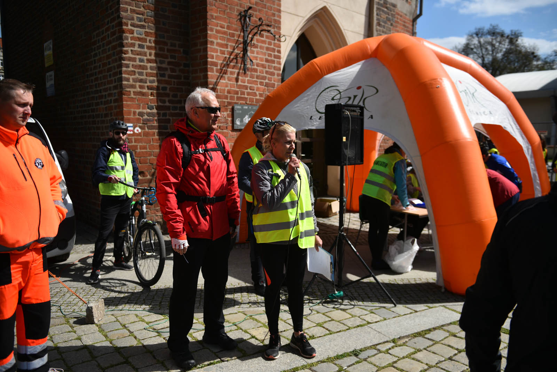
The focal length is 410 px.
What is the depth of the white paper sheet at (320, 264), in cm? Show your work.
Opposite edges: (308, 248), (333, 280)
Real size ≈ 34.5 cm
Apparent size = √((333 − 308)² + (280 − 248)²) = 41 px
Depth = focal length × real size / apparent size = 410 × 34.5 / 41 = 345.0 cm
